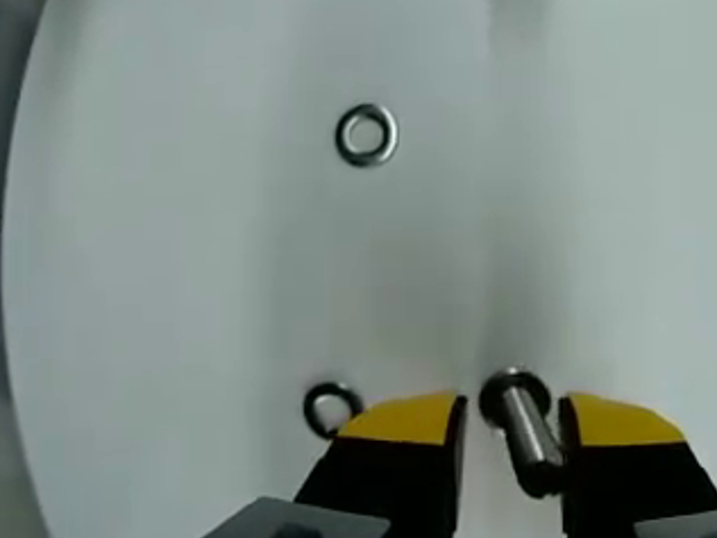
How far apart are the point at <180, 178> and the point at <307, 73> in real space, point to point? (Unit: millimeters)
55 millimeters
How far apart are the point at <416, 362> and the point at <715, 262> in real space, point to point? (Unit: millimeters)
97 millimeters
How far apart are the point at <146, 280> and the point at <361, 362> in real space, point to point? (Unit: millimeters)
80 millimeters
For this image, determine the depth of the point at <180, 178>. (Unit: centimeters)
15 centimeters
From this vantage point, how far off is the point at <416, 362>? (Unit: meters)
0.14 meters
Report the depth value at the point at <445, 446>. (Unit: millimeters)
87 millimeters
